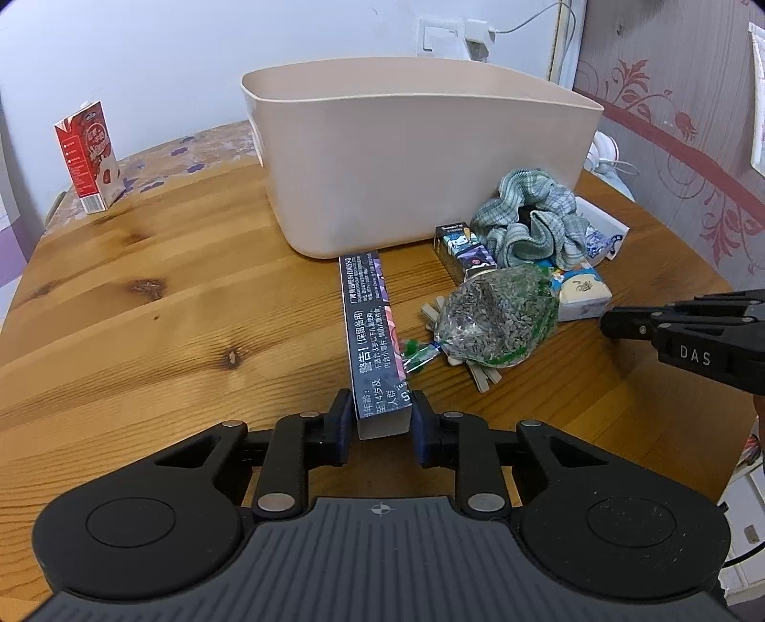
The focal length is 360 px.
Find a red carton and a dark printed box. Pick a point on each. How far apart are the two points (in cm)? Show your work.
Red carton: pixel (94, 173), depth: about 28.6 cm
Dark printed box: pixel (378, 379), depth: about 14.6 cm
Difference across the image: about 38.1 cm
Depth difference = 28.6 - 14.6 = 14.0 cm
Total distance = sqrt(difference across the image^2 + depth difference^2) = sqrt(38.1^2 + 14.0^2) = 40.6 cm
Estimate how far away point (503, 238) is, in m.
0.216
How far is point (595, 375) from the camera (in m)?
0.190
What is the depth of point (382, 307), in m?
0.174
